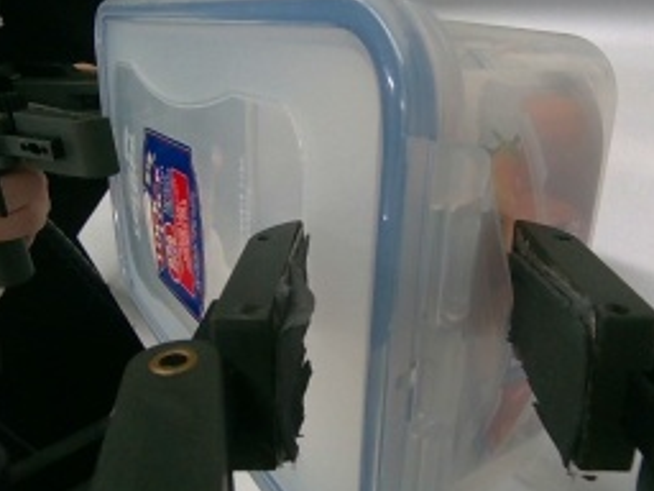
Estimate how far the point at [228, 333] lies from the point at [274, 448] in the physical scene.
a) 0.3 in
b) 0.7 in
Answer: b
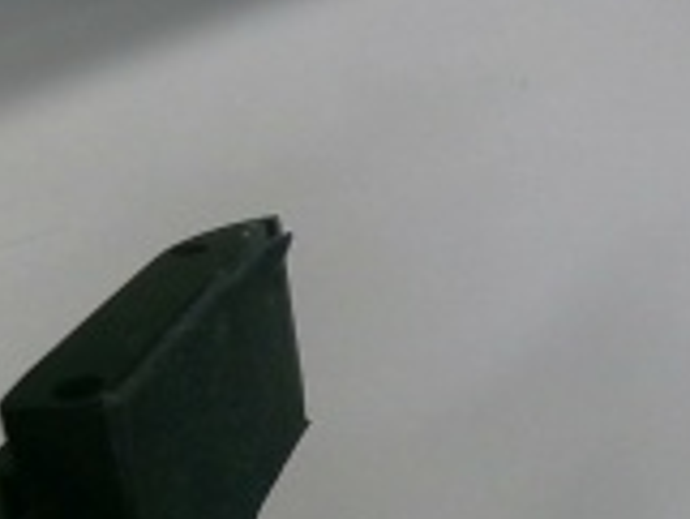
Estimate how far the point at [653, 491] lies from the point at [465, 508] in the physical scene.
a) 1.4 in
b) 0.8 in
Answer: a
